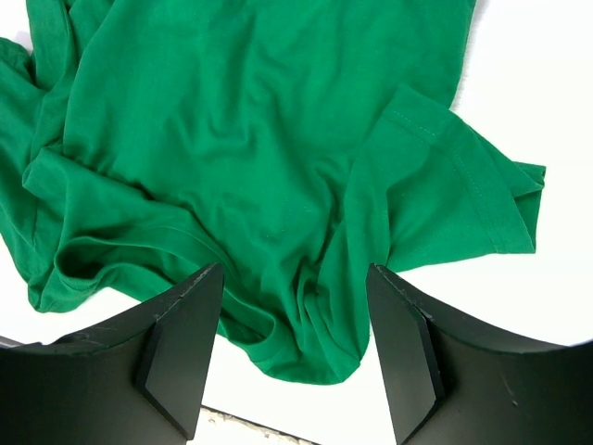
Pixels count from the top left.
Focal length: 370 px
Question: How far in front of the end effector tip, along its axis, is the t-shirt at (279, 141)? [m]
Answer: The t-shirt at (279, 141): 0.120 m.

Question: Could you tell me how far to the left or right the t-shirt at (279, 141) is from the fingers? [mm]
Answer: It comes to 10 mm left.

